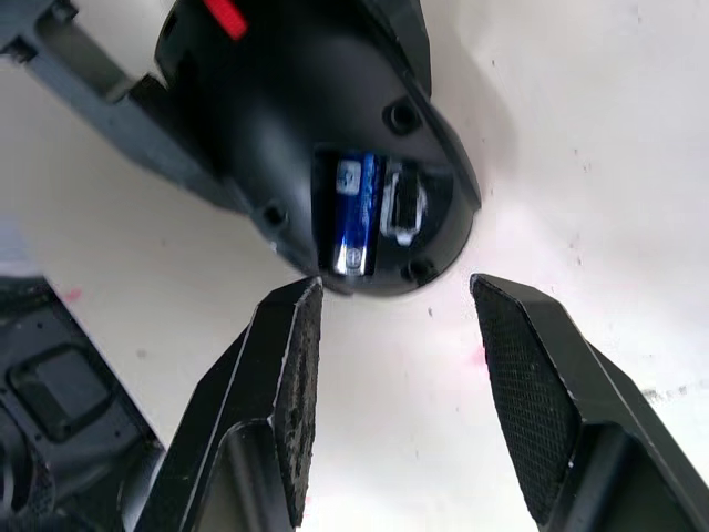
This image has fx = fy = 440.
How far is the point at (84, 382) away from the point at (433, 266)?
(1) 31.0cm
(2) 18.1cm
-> (1) 31.0cm
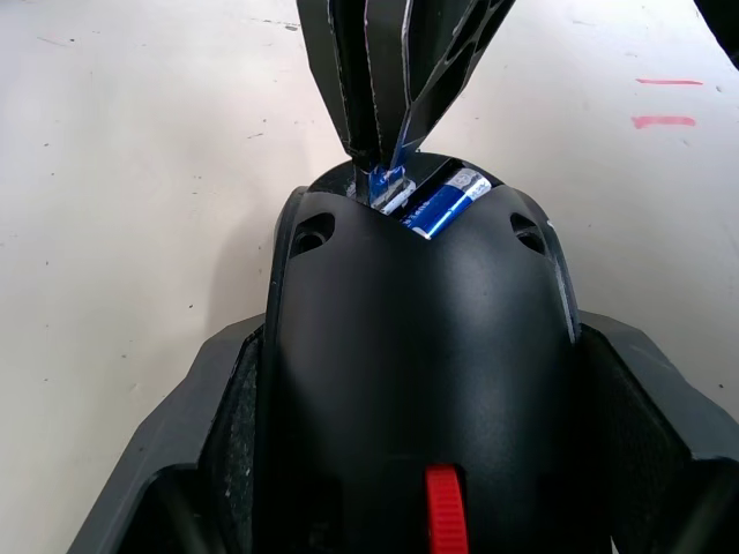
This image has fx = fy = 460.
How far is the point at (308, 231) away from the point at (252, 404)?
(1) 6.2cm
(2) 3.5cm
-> (2) 3.5cm
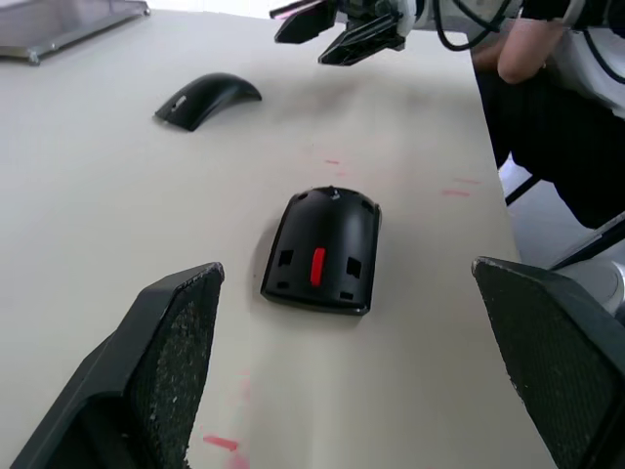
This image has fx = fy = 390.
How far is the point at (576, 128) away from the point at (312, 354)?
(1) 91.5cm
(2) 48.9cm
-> (1) 91.5cm
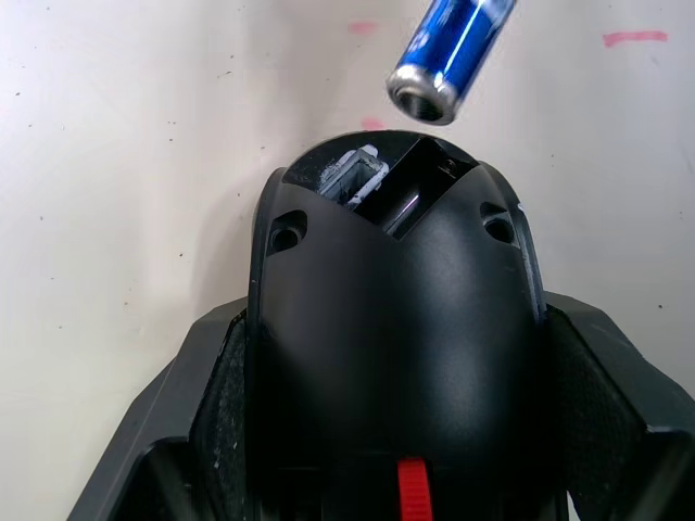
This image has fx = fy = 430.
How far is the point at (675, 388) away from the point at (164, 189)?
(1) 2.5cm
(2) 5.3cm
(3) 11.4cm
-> (3) 11.4cm
